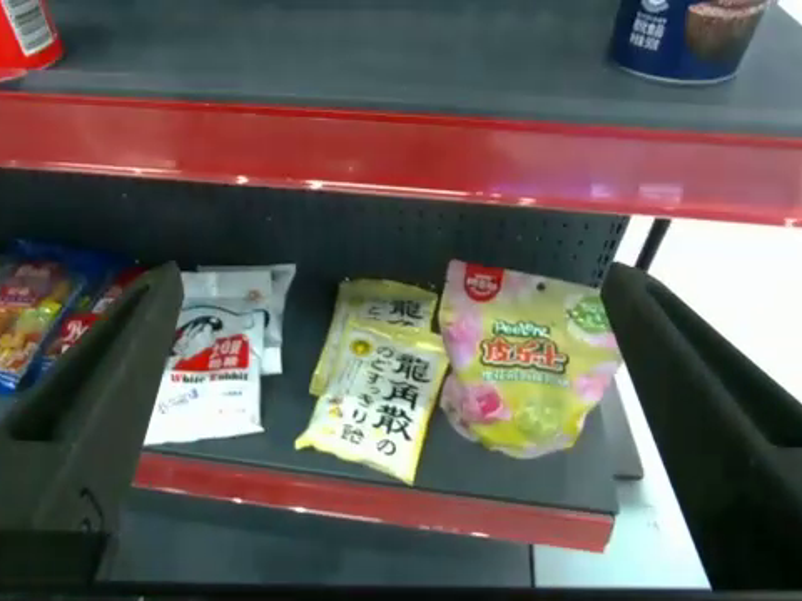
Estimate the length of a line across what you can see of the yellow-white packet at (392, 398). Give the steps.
Real size ≈ 11.9 cm
Edges: (331, 379), (431, 411)
Apparent size = √((431 − 331)² + (411 − 379)²) = 105 px
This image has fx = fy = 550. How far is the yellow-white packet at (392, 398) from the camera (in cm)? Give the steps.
Distance = focal length × real size ÷ apparent size = 550 × 11.9 ÷ 105 = 62.3 cm
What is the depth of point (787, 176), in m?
0.25
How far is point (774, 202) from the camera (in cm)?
25.3
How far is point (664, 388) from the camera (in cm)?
10.2
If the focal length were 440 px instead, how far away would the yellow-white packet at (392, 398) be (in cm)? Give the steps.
Distance = focal length × real size ÷ apparent size = 440 × 11.9 ÷ 105 = 49.9 cm
